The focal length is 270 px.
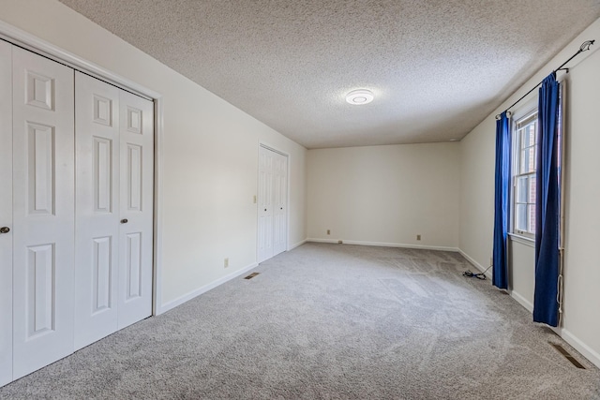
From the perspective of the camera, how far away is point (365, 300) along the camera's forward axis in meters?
3.17

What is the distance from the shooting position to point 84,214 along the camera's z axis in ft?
6.86

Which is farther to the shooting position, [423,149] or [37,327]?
[423,149]

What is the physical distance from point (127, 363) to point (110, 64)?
2.32m

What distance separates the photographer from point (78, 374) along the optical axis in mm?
1790

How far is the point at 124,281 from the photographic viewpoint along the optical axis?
241 cm

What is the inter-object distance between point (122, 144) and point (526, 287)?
4.33 metres

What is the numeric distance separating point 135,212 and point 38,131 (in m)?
0.92

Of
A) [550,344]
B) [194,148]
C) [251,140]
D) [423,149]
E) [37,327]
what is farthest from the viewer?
[423,149]

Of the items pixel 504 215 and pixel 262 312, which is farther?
pixel 504 215

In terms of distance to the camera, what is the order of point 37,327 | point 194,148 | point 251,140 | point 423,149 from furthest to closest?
point 423,149, point 251,140, point 194,148, point 37,327

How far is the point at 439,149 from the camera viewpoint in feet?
20.4

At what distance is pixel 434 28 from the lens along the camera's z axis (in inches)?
81.6

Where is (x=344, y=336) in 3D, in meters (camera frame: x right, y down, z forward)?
(0.38, 1.18, 2.32)

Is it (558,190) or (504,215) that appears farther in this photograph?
(504,215)

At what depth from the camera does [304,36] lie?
2203mm

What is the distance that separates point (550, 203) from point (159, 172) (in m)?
3.59

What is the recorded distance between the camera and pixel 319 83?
314cm

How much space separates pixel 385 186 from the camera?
664 cm

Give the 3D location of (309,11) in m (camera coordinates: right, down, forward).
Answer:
(0.07, -1.34, 1.91)

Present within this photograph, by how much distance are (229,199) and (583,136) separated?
146 inches

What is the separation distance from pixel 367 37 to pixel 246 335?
8.86 feet

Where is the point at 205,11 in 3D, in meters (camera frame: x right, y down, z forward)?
(-0.68, -1.35, 1.93)
